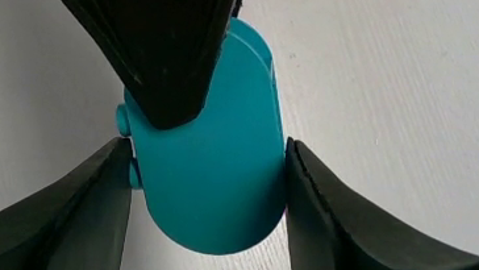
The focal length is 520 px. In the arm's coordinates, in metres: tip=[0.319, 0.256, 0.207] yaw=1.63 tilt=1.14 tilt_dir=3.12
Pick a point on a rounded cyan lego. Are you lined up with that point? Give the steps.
Rounded cyan lego: at (209, 160)
Where the gripper would land if lowered straight down: (208, 152)
Gap right in the picture ≈ -0.002 m
Gap up in the picture ≈ -0.004 m
Picture right, in the arm's axes = (cos(yaw), sin(yaw)) = (cos(1.63), sin(1.63)) = (-0.059, 0.998)
Picture up, in the arm's axes = (-sin(yaw), cos(yaw)) = (-0.998, -0.059)
Move = gap right · picture right + gap up · picture up = -0.002 · (-0.059, 0.998) + (-0.004) · (-0.998, -0.059) = (0.004, -0.002) m
Goal = tip + move = (0.319, 0.256) + (0.004, -0.002) = (0.323, 0.254) m
Distance to move = √(0.004² + (-0.002)²) = 0.004 m
Lined up (within 0.02 m)? 0.004 < 0.02, so yes
